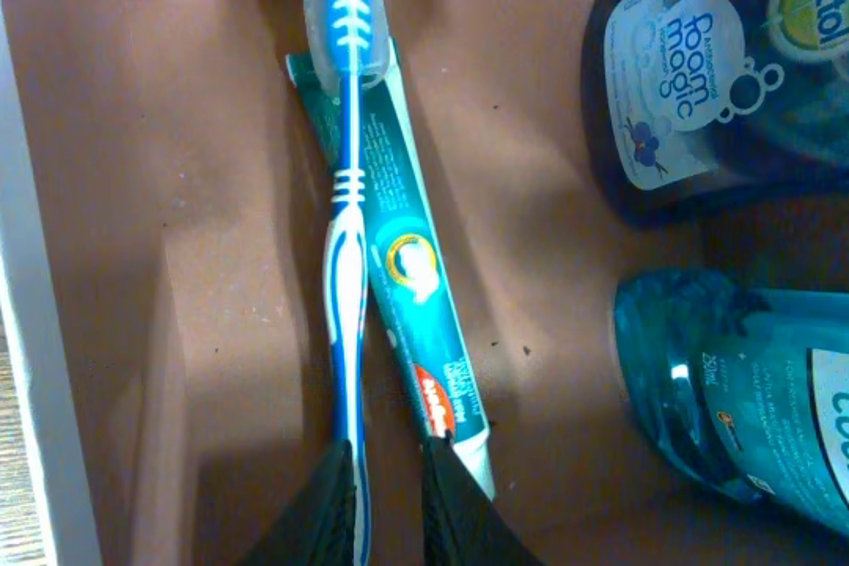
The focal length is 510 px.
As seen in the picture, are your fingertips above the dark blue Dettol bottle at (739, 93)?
no
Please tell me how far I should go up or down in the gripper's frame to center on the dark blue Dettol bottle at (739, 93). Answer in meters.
up 0.060
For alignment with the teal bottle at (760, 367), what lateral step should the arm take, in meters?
right 0.093
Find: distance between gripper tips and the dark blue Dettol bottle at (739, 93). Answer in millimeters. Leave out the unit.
114
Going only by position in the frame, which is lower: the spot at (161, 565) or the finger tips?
the spot at (161, 565)
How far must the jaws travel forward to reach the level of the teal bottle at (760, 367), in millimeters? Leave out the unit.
35
